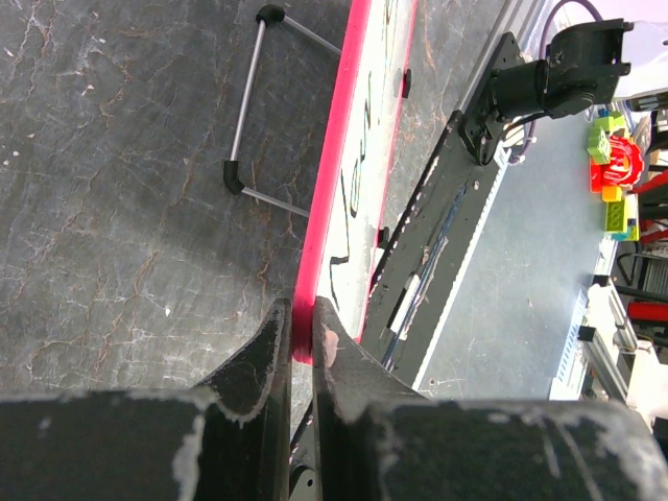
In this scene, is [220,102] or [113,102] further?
[220,102]

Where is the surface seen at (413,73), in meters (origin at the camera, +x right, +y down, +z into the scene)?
(0.086, -0.193, 0.496)

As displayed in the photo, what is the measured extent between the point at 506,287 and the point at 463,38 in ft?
1.093

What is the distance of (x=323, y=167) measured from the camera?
0.139 metres

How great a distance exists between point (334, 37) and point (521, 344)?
1.655 feet

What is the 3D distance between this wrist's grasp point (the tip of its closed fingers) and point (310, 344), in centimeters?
4.7

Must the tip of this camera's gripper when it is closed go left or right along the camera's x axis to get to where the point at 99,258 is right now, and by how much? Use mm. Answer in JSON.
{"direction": "left", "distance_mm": 137}

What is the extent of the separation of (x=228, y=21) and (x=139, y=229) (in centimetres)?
17.2

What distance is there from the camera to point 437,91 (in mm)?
526

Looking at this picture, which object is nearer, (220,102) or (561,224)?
(220,102)

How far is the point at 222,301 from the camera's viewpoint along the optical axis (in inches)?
13.18

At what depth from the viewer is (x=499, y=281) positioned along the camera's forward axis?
629 millimetres

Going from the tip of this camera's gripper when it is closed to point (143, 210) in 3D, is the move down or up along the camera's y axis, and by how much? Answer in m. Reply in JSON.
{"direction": "up", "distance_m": 0.046}

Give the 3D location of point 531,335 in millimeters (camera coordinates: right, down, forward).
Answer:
(299, 129, 699)

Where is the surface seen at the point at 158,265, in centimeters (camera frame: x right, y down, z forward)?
(-12.0, 1.0, 30.0)

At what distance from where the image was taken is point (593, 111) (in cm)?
87.9

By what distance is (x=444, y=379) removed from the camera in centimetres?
53.6

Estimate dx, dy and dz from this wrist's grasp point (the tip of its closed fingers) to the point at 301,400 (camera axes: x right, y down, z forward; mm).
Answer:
(6, 5, -77)

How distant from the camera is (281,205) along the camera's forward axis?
368 millimetres

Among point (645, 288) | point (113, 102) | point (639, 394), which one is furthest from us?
point (645, 288)

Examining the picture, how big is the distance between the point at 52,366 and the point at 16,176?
11.2 cm

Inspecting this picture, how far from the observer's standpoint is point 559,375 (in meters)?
0.777

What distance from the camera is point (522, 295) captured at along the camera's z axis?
26.61 inches

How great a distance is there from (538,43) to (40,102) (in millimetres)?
694

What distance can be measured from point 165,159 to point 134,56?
0.068 metres

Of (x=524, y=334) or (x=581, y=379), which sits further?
(x=581, y=379)

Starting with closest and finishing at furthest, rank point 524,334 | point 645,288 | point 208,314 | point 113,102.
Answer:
point 113,102 < point 208,314 < point 524,334 < point 645,288
